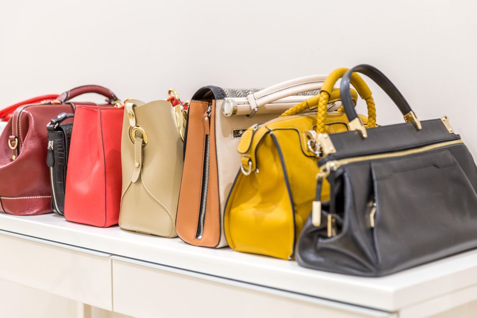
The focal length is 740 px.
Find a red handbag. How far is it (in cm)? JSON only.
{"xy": [95, 166], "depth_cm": 144.4}
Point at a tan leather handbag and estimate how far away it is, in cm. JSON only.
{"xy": [221, 149], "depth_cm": 125.7}
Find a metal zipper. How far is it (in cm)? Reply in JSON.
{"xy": [347, 161], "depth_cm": 111.4}
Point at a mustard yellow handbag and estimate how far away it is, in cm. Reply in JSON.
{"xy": [285, 172], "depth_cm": 116.8}
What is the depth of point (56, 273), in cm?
144.6
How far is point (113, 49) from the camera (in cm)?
190.8
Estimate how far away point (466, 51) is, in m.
1.36
